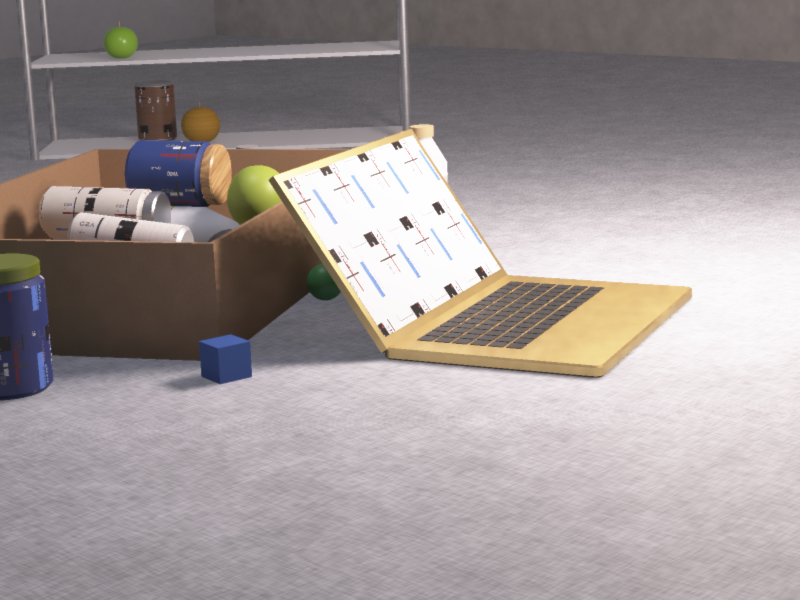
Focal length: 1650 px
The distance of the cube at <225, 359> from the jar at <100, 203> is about 1.6 ft.
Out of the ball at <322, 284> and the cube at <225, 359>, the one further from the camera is the ball.
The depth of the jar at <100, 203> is 6.5 ft.
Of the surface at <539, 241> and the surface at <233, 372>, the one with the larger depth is the surface at <539, 241>.
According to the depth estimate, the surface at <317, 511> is 4.0 ft from the camera.
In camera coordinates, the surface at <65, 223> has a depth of 6.5 ft.
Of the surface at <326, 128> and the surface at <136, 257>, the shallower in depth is the surface at <136, 257>.
